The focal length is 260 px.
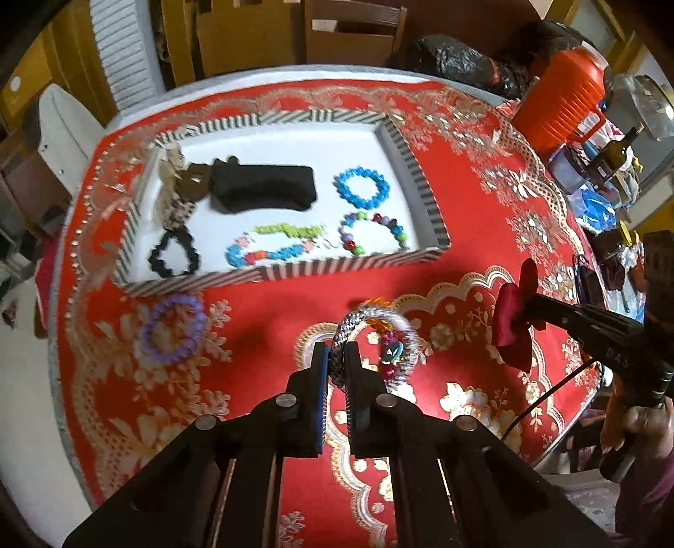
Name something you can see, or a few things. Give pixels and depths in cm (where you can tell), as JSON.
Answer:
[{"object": "blue bracelet", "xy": [363, 188]}, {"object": "striped tray", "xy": [421, 169]}, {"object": "silver woven bracelet", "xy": [405, 333]}, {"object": "orange jug", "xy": [565, 101]}, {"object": "black scrunchie", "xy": [175, 257], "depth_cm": 22.7}, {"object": "black pouch", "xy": [263, 188], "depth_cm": 24.1}]

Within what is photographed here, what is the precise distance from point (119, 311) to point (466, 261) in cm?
39.5

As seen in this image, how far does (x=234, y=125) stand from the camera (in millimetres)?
283

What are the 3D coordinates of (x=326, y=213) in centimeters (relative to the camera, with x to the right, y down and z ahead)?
(-1.2, -7.4, 27.1)

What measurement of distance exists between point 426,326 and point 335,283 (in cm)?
9.9

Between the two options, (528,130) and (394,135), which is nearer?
(394,135)

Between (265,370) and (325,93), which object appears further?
(325,93)

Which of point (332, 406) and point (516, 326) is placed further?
point (332, 406)

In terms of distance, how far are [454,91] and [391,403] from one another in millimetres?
641

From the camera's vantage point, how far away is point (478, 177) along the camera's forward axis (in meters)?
0.35

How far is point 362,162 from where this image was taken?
31.0 centimetres

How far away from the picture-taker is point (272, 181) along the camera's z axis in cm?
24.2

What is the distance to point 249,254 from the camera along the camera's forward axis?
23.7cm

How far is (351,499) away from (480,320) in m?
0.23

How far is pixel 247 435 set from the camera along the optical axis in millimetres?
63

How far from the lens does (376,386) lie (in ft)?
0.30

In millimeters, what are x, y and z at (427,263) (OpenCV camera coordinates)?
(97, -22, 269)

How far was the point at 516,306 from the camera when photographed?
0.523ft
